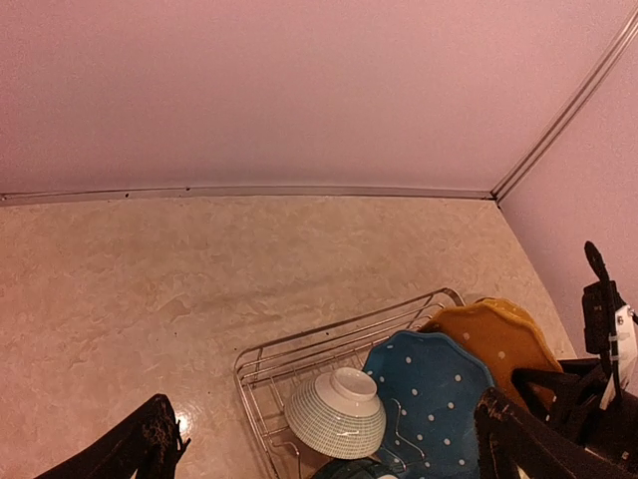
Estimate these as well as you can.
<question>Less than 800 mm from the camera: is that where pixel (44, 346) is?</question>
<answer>yes</answer>
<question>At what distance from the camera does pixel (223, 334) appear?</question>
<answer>approx. 423 mm</answer>
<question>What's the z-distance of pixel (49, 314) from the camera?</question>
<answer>approx. 348 mm</answer>
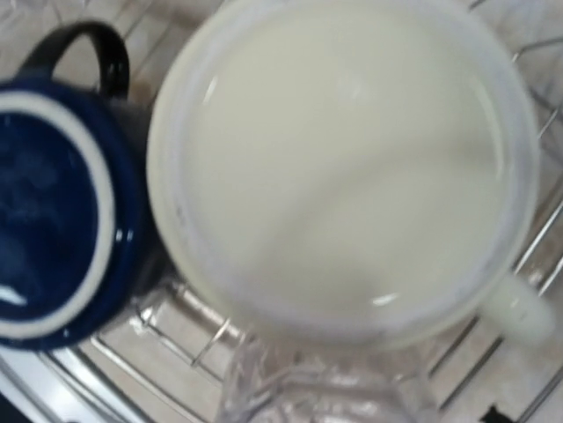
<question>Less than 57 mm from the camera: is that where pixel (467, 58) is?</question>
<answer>no</answer>
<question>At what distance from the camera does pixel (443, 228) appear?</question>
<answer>approx. 107 mm</answer>
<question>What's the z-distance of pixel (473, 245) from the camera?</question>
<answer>approx. 107 mm</answer>
